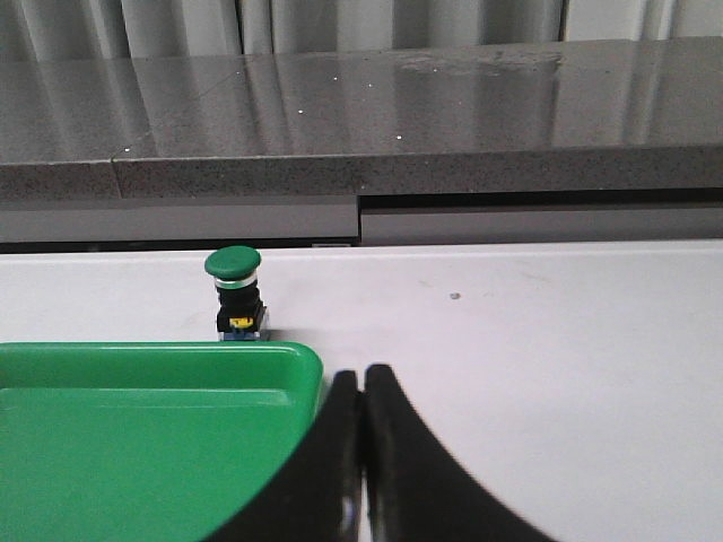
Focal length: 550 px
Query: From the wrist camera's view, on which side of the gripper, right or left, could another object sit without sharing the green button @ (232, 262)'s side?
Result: right
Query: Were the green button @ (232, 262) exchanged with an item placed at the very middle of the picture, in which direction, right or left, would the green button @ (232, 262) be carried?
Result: right
